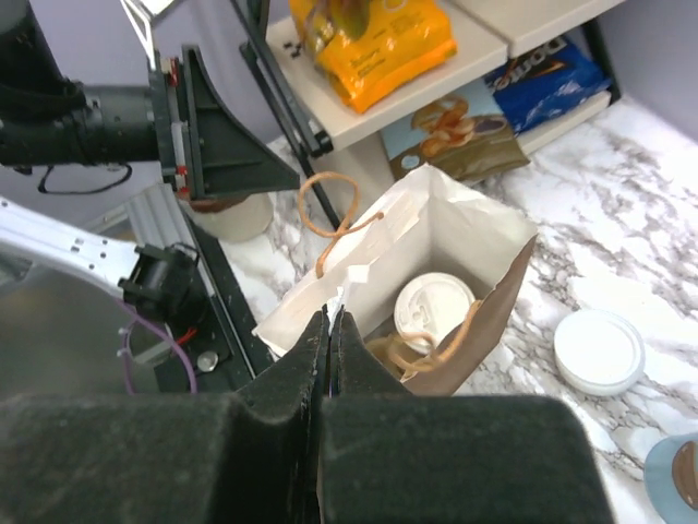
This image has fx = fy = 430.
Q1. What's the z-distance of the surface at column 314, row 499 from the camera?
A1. 2.8 inches

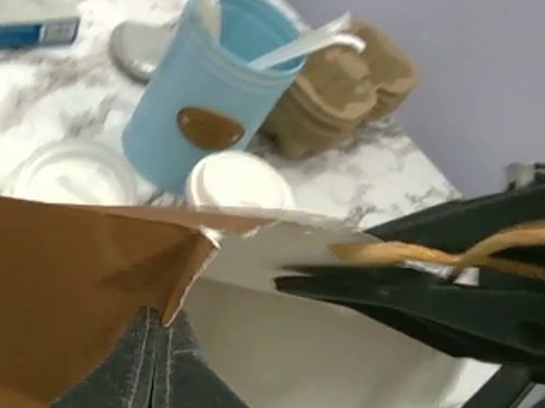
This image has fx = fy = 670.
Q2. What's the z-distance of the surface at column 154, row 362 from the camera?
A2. 4.2 inches

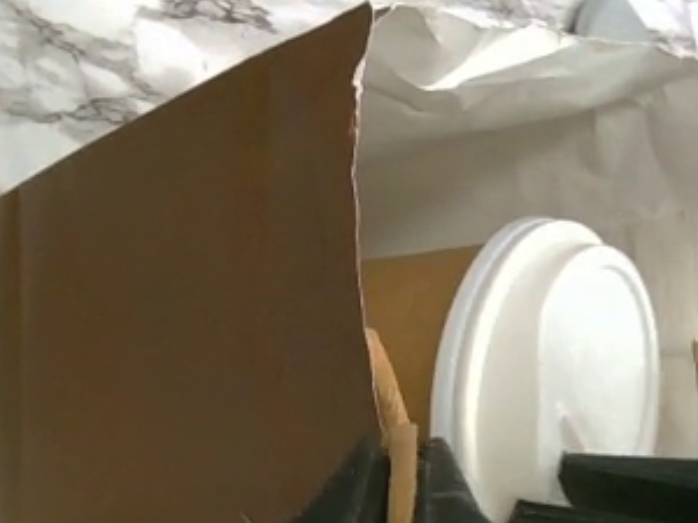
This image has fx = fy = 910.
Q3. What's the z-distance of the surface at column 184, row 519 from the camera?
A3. 9.3 inches

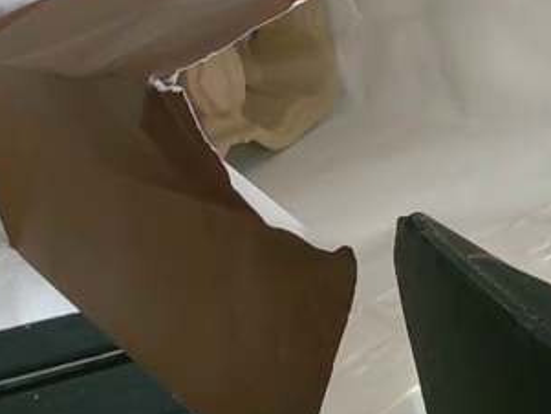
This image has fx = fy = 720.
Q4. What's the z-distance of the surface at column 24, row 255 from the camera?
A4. 13.5 inches

